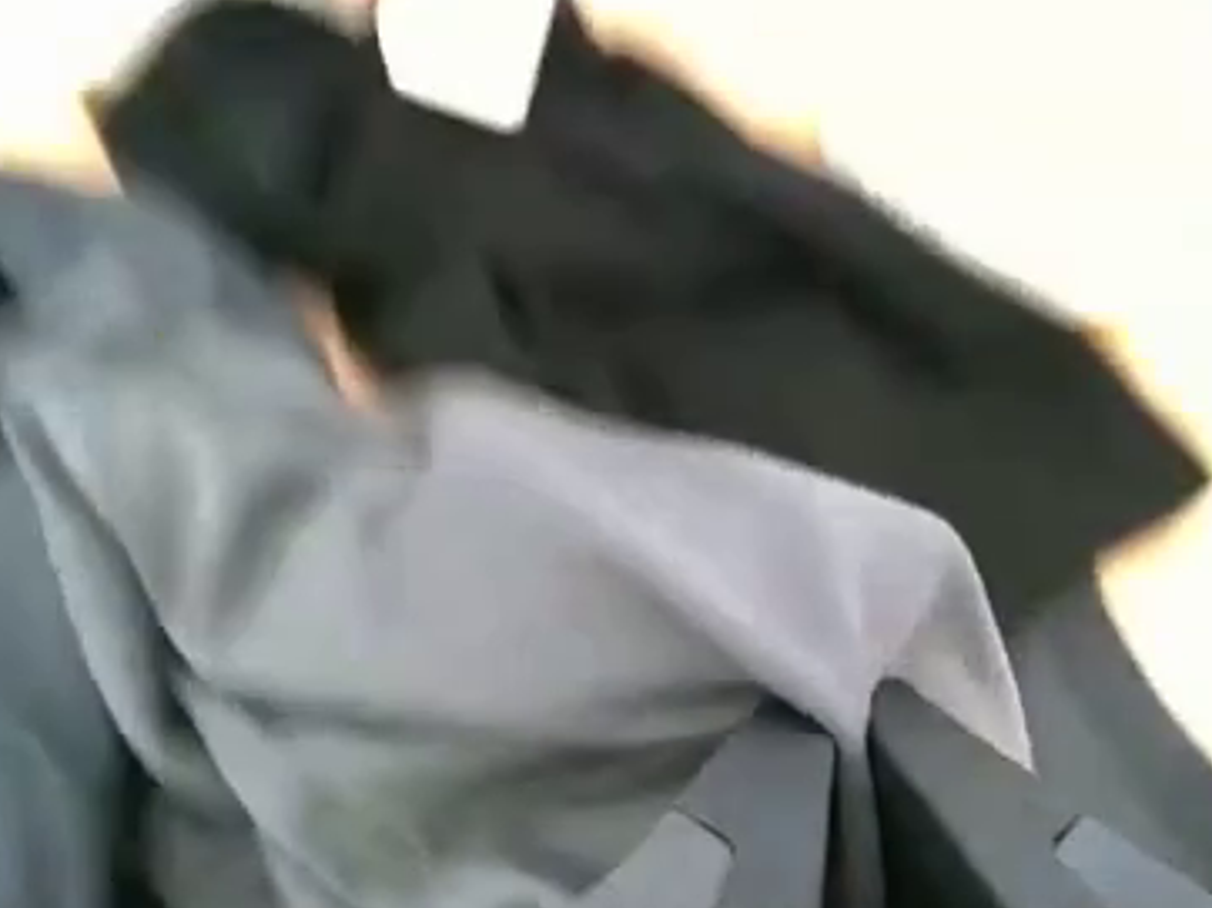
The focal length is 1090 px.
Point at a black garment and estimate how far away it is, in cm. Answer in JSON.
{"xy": [600, 252], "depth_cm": 27.0}
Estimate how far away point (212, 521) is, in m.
0.165
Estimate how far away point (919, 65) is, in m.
0.351
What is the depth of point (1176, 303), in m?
0.314
